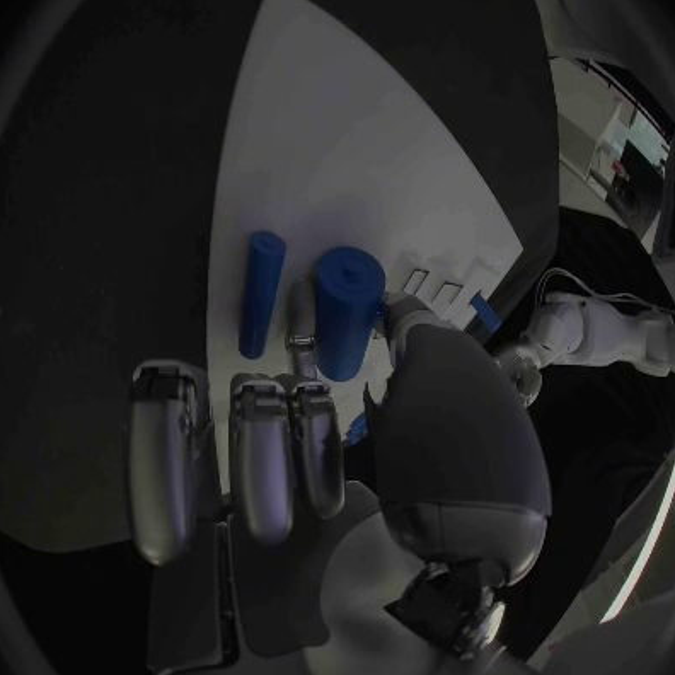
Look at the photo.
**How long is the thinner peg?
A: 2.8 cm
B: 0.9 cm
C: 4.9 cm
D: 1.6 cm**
C

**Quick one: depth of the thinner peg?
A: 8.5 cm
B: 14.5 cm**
A

